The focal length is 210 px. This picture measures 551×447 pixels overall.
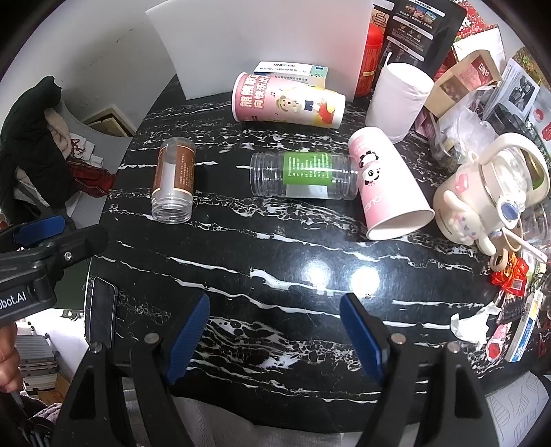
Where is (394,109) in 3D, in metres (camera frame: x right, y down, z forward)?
(0.172, -0.184, 0.225)

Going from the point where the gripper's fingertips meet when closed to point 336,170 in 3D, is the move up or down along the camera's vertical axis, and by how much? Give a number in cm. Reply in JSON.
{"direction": "up", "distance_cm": 11.4}

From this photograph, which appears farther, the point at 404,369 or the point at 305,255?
the point at 305,255

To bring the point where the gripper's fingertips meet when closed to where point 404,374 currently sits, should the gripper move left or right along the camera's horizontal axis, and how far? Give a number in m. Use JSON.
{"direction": "right", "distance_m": 0.044}

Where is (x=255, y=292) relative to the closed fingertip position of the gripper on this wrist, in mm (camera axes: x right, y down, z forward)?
(-25, 32, 130)

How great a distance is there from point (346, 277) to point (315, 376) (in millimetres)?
136

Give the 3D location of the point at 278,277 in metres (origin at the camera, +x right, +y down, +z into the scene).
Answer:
(0.006, 0.050, 0.261)

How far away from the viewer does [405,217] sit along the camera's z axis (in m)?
0.233

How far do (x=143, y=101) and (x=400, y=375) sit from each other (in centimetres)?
99.6

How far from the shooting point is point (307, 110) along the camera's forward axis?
262 millimetres

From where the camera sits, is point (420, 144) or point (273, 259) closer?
point (273, 259)

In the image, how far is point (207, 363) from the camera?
0.789ft

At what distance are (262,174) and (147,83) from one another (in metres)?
0.716

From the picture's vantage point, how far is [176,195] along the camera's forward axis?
24.6cm

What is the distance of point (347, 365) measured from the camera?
0.733ft

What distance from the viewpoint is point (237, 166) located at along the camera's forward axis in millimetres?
307

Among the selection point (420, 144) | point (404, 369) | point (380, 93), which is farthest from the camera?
point (420, 144)

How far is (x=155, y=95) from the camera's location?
22.72 inches

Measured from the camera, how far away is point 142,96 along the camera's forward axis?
568 millimetres

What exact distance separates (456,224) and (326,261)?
0.584ft

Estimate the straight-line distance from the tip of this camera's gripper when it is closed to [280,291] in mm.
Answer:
131

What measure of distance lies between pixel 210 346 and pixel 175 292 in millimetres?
90

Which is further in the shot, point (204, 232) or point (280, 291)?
point (204, 232)

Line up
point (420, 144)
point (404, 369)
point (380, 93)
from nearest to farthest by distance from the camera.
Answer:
point (404, 369) < point (380, 93) < point (420, 144)

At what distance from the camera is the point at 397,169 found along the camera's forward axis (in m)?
0.200

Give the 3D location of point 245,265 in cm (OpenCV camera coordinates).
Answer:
(-3.7, 3.6, 26.9)

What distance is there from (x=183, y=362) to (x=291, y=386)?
8.35 inches
